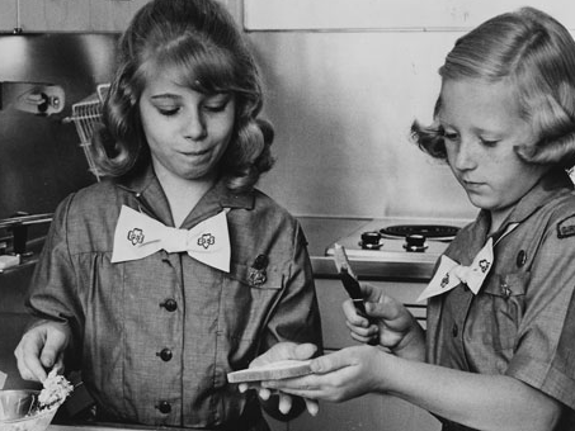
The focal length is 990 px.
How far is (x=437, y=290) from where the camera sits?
1.64 metres

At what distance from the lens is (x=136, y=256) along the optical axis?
1.68m

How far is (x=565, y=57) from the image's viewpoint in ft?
4.90

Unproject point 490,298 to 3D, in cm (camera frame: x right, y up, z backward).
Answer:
(32, -13, -153)

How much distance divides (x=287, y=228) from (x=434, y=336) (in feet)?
1.06

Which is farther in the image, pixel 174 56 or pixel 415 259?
pixel 415 259

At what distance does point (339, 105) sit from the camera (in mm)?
3253

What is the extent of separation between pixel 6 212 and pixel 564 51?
1.67 m

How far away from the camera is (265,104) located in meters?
3.31

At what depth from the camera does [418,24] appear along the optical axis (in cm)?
313

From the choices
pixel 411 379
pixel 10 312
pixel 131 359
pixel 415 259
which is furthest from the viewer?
pixel 415 259

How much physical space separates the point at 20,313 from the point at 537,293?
1184mm

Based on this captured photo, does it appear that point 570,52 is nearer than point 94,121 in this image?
Yes

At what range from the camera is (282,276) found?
5.63ft

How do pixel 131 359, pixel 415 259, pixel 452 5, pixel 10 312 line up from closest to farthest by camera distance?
1. pixel 131 359
2. pixel 10 312
3. pixel 415 259
4. pixel 452 5

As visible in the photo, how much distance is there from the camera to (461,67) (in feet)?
4.95

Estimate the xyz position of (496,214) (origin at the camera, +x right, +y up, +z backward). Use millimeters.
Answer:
(343, 1, -1611)

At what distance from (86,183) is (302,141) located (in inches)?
28.7

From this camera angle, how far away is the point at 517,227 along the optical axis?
1514mm

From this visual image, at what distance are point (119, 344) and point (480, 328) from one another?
601 mm

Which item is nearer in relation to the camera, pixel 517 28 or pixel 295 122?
pixel 517 28

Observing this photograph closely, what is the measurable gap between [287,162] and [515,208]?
184cm

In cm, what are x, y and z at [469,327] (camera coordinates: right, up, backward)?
(29, -18, -156)
